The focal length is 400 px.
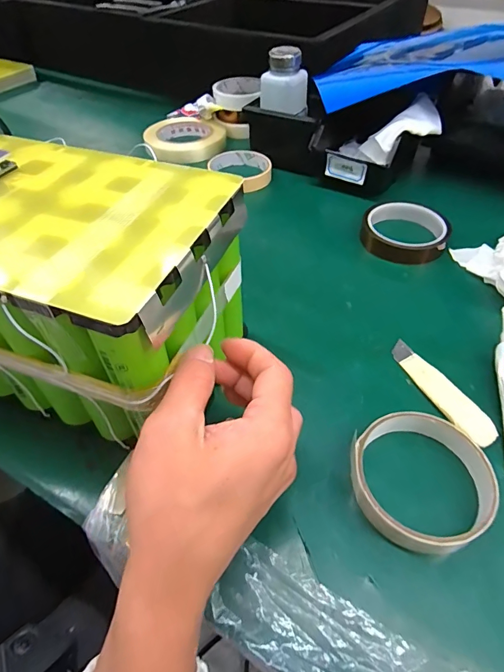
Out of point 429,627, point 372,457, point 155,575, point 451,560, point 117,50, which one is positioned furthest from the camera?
point 117,50

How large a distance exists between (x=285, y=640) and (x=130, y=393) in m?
0.15

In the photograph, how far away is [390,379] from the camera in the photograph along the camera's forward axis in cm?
31.8

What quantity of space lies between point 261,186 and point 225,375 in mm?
360

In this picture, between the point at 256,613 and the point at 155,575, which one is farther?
the point at 256,613

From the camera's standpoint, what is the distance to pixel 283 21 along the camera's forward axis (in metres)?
0.82

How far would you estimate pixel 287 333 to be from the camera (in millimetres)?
354

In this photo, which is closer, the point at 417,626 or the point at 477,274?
the point at 417,626

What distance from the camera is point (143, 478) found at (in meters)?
0.17

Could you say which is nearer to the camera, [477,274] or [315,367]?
[315,367]

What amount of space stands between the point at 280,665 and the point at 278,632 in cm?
1.3

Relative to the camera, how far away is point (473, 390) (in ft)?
1.01

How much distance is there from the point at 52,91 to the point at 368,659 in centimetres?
98.0

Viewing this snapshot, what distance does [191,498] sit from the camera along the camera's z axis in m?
0.17

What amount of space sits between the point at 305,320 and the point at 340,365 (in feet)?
0.20

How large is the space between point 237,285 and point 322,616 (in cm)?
20.8

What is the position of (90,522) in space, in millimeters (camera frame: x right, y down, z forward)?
(-101, 116, 252)

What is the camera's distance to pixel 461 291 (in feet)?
1.25

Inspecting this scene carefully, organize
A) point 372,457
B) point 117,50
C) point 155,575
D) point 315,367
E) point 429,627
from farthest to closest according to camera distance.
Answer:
1. point 117,50
2. point 315,367
3. point 372,457
4. point 429,627
5. point 155,575

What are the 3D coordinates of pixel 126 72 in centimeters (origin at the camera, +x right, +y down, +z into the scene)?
(-29.3, -61.4, 92.0)

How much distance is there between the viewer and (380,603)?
22.0 cm

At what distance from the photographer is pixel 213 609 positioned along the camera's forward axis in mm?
219

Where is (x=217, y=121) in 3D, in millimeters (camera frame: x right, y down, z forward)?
(-55, -344, 633)
